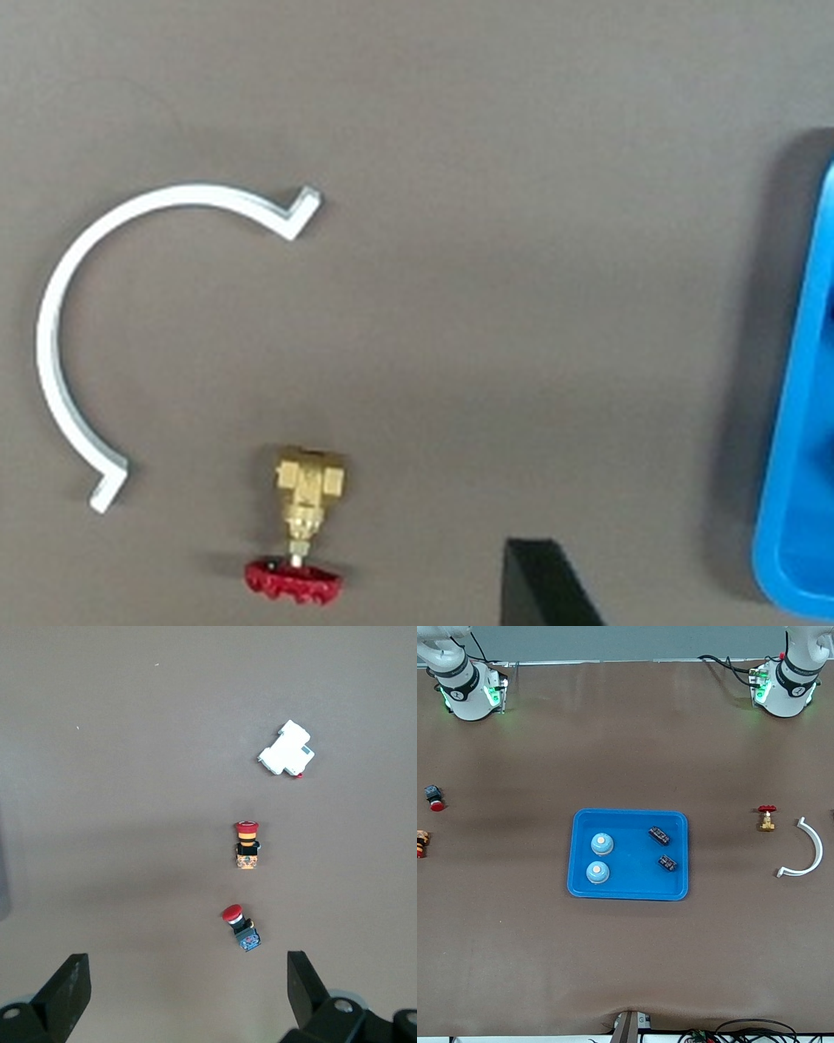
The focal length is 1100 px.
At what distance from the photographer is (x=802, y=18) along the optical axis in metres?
0.608

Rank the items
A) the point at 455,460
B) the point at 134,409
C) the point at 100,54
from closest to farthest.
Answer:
1. the point at 100,54
2. the point at 134,409
3. the point at 455,460

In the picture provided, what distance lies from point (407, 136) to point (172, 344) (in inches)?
6.54

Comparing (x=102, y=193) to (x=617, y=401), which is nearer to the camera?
(x=102, y=193)

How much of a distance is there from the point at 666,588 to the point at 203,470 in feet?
0.867

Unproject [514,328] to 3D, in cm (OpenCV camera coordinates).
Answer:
(5.0, 0.7, 60.7)

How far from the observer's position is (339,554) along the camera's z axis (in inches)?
24.05

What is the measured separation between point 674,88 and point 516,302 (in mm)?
142

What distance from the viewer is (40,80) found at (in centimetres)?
53.8

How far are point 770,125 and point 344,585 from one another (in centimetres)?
33.9

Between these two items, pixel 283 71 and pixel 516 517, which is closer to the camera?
pixel 283 71

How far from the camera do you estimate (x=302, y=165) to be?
57.1 centimetres

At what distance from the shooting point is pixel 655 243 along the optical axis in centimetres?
61.4

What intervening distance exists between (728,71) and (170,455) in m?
0.363

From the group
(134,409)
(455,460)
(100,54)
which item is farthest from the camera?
(455,460)

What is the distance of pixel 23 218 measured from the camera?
0.548m

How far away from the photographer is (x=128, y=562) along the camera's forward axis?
59.0cm

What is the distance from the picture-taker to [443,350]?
0.602m

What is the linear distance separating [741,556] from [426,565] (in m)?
0.177

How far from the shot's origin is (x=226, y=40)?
0.552m

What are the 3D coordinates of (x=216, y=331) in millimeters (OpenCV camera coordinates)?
(-107, 10, 577)

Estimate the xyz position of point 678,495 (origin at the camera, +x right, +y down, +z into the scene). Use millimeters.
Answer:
(140, 97, 642)

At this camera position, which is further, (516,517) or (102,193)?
(516,517)
